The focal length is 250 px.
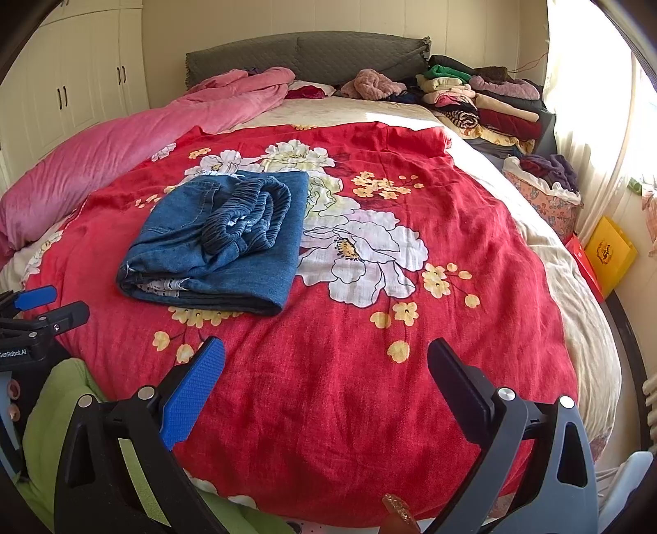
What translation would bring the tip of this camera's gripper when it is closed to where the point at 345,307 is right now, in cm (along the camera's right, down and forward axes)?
(1.5, -0.6, 7.6)

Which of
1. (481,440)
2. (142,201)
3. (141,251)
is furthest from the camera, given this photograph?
(142,201)

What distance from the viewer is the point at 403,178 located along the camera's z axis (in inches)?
15.81

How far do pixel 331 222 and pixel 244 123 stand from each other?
846 millimetres

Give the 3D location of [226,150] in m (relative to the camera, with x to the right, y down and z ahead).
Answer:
(-0.208, -0.249, 0.453)

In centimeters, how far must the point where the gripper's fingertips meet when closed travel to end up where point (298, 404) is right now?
6.5

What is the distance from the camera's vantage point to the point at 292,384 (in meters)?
0.164

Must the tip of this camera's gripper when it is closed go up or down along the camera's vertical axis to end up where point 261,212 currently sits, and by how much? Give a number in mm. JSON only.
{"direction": "up", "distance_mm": 94}

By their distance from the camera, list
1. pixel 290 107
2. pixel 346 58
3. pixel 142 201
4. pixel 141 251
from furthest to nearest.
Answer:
pixel 346 58, pixel 290 107, pixel 142 201, pixel 141 251

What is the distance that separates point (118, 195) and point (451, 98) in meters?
1.752

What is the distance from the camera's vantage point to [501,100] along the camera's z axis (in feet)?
3.559

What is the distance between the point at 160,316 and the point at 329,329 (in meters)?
0.161

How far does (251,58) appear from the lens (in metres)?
1.513

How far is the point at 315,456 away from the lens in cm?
13.6

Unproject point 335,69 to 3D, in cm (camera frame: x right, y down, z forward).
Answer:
(7.4, -157.9, 152.4)

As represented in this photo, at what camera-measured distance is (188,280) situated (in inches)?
7.99

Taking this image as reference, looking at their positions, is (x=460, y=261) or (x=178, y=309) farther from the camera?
(x=460, y=261)

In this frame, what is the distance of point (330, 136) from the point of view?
493 mm

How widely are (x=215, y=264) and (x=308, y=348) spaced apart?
0.110 metres

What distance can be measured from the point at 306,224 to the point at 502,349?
238 millimetres

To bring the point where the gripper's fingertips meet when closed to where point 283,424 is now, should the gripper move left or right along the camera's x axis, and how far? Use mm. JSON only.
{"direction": "left", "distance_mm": 30}

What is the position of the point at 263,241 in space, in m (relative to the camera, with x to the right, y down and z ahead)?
(-0.058, -0.026, 0.226)

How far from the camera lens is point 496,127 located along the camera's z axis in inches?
45.97

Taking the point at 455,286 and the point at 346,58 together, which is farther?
the point at 346,58

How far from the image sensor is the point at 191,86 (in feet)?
5.348

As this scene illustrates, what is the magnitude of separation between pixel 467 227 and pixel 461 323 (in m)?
0.141

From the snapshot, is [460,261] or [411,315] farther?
[460,261]
